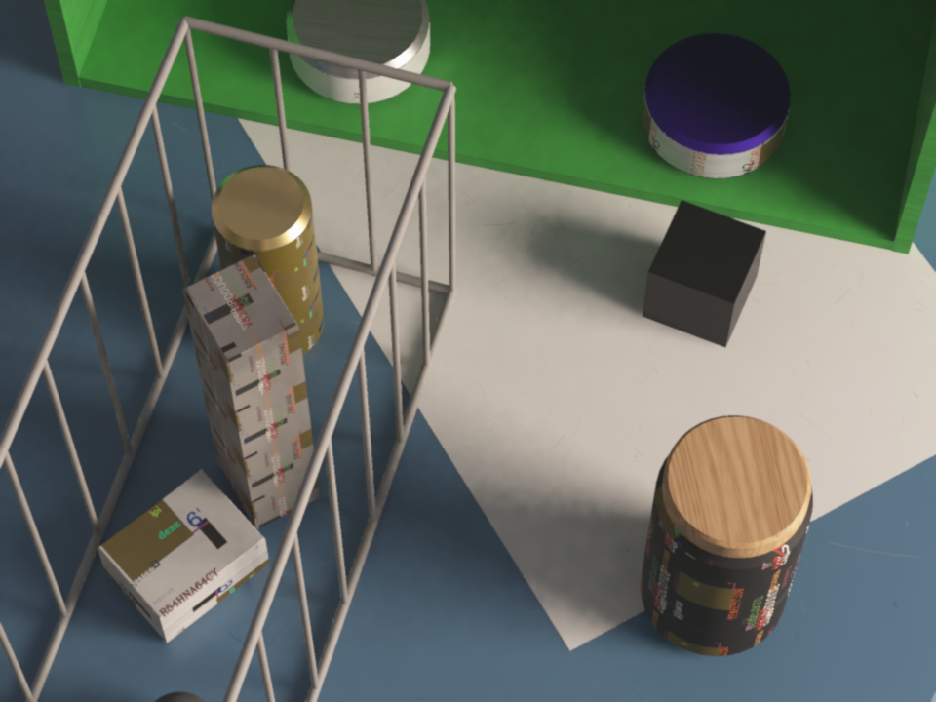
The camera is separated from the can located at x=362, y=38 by 4.8 feet.
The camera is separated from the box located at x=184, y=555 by 4.4 feet.
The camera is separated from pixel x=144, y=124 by 4.1 feet.
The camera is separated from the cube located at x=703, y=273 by 4.6 feet.
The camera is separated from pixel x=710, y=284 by 4.6 feet.
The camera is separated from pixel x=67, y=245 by 4.8 feet.
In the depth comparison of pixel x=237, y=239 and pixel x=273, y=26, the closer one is pixel x=237, y=239.
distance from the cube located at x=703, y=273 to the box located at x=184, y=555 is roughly 1.1 feet
